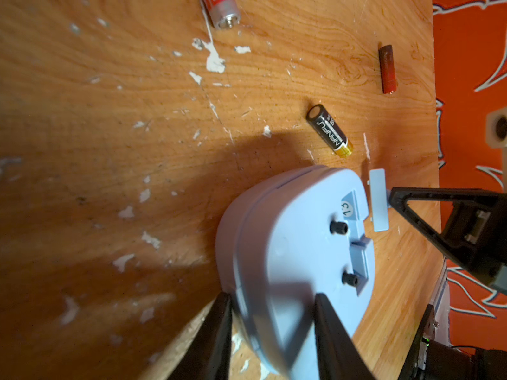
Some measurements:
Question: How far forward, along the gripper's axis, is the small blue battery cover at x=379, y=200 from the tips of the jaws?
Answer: The small blue battery cover at x=379, y=200 is 0.12 meters ahead.

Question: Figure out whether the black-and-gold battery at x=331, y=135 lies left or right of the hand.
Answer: Right, I think.

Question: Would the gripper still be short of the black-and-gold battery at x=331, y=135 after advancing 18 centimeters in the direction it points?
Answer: No

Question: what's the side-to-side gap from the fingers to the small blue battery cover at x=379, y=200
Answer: My estimate is 0.10 meters right.

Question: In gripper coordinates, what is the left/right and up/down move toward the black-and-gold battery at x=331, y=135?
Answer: The in-plane displacement from the gripper axis to the black-and-gold battery at x=331, y=135 amounts to 0.04 meters right and 0.05 meters up.

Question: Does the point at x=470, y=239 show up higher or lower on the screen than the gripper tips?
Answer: The point at x=470, y=239 is higher in the image.

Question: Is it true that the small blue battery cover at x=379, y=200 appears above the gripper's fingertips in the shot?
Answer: Yes.

